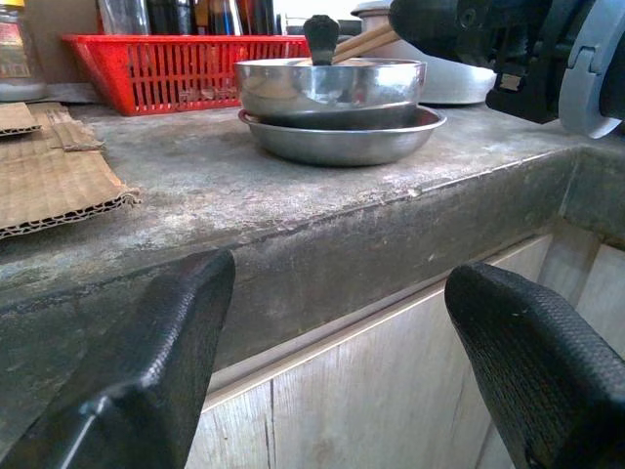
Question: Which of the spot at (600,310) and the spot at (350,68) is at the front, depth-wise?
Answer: the spot at (350,68)

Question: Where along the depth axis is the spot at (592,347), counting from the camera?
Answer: 6.1 cm

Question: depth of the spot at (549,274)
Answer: 41.5 cm

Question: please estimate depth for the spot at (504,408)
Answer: 7.5 cm

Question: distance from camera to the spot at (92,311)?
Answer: 15.5 cm

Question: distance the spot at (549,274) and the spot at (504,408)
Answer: 40.0 cm

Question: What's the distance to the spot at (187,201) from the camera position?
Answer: 21.9 cm

